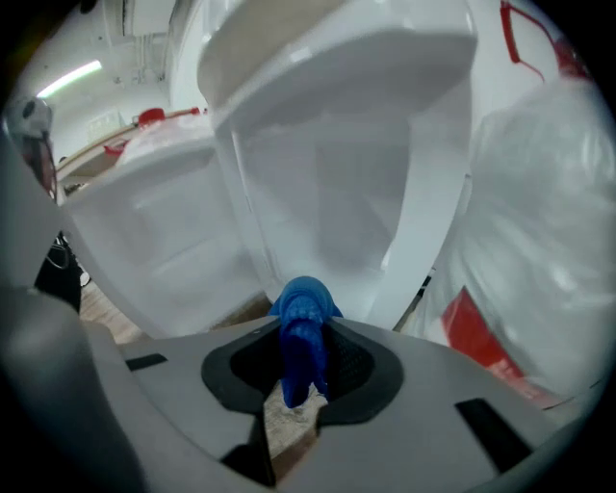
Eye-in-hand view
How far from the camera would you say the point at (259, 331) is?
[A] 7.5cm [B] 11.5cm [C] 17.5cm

[A]

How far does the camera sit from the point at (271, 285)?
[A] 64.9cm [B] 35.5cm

[B]

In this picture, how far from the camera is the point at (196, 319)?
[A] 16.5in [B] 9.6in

[B]

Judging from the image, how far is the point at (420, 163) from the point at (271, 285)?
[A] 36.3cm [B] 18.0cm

[A]

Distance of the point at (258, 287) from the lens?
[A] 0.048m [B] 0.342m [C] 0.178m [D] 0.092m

[B]

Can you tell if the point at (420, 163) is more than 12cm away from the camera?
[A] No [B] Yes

[A]

